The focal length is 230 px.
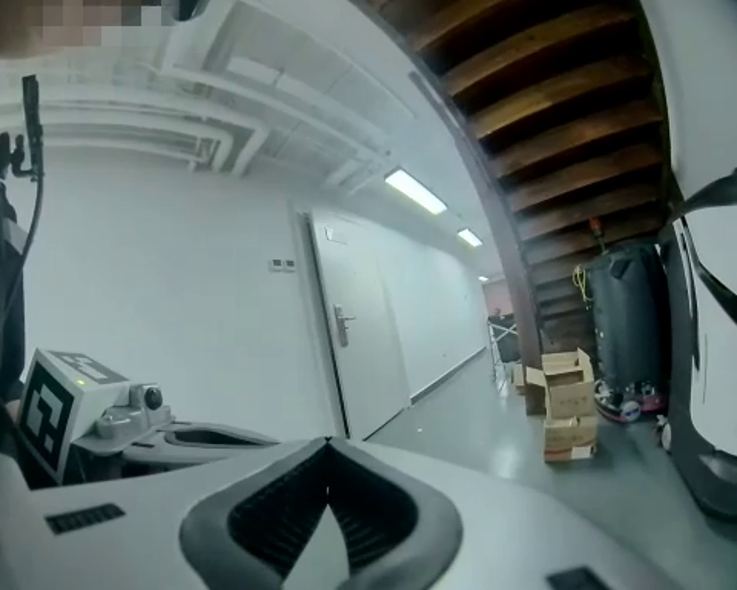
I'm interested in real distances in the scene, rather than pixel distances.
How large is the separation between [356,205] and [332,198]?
14.51 inches

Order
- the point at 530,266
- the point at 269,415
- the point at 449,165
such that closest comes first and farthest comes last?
the point at 269,415
the point at 530,266
the point at 449,165

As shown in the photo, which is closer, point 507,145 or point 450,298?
point 507,145

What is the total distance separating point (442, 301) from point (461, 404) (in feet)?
5.798

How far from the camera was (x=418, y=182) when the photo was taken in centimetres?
228.3

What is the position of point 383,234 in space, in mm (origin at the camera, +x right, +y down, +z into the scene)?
(180, -720, 2759)

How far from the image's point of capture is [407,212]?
3.477 metres

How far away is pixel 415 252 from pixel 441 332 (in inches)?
47.01

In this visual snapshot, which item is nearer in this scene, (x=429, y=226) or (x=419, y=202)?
(x=419, y=202)

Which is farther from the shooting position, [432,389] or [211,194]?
[432,389]

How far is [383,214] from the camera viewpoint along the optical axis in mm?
2903

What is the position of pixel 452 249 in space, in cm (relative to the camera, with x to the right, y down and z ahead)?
(167.2, -91.1, 460.5)

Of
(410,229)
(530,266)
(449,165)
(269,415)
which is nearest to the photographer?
(269,415)

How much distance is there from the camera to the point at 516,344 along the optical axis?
102.36 inches

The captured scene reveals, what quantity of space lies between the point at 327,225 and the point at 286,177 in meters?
0.572

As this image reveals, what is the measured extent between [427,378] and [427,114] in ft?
8.977

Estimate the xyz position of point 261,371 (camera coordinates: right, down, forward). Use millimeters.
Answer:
(-656, 468, 1286)

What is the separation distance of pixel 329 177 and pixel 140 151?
1.582 meters

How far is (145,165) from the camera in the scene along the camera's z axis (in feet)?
3.374

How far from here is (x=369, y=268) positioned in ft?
7.687

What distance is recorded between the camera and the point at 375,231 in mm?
2655

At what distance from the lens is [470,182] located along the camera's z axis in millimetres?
2885

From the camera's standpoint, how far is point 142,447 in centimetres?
7.0
